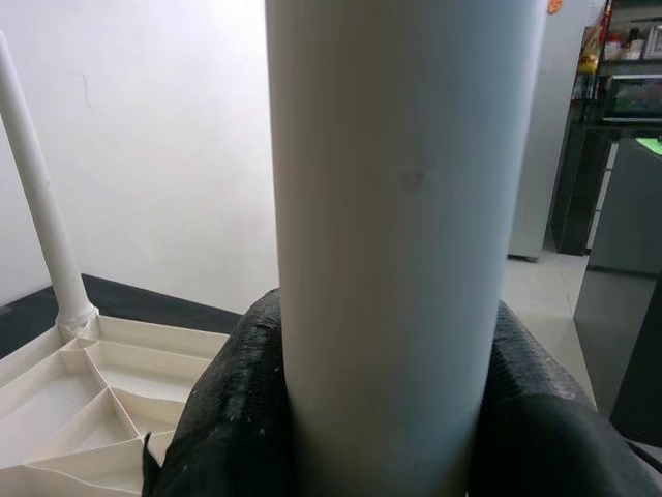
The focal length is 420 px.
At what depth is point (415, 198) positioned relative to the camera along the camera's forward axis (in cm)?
5.5

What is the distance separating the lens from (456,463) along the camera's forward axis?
6.4cm

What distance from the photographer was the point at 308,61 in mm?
57

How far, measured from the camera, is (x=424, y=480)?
0.062m

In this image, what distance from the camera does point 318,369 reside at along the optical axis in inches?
2.29

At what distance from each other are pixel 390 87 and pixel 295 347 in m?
0.038

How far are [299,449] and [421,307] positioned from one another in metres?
0.032

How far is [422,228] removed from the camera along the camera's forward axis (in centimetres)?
5.5

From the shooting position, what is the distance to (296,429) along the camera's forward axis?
6.5cm

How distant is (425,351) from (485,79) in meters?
0.037

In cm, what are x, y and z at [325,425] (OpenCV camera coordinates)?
(-0.1, 2.4, 6.1)

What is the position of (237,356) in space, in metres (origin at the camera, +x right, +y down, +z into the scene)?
(-0.015, 0.016, 0.065)

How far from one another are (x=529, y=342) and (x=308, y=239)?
4.0cm

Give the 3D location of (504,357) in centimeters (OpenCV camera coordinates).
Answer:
(2.6, 1.5, 6.3)

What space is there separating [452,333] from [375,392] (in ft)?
0.043

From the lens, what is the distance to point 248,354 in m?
0.065

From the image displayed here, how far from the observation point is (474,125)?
0.056 meters
